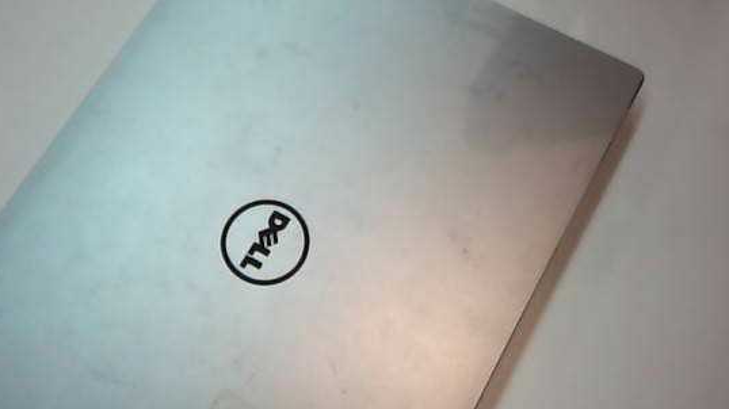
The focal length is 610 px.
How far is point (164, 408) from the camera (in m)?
0.259
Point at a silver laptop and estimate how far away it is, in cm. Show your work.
Pixel: (300, 210)
Edges: (38, 165), (481, 392)
Size in pixels = sqrt((481 - 38)^2 + (392 - 165)^2) = 498 px
Actual size: about 22.4 cm
Distance from the camera = focal length * actual size / size in pixels = 610 * 22.4 / 498 = 27.4 cm
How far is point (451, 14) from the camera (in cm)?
30.4
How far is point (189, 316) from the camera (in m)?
0.269
